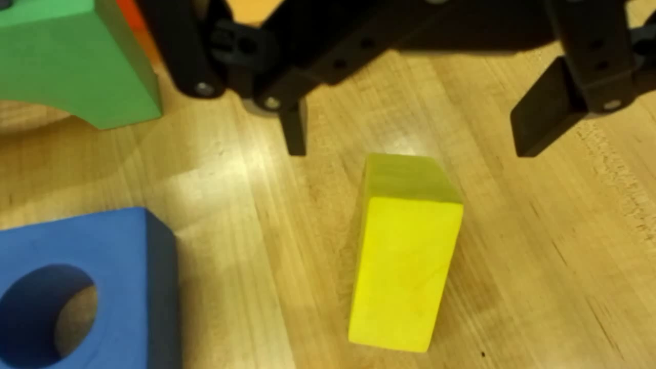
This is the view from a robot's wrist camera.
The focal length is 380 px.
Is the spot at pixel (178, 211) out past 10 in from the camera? No
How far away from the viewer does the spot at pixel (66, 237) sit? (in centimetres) 16.1 cm
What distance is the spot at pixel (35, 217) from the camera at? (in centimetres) 20.5 cm
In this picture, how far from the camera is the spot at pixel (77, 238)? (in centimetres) 16.1 cm
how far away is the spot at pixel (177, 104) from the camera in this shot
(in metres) 0.233 m
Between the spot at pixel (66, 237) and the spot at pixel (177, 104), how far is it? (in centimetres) 10.3 cm
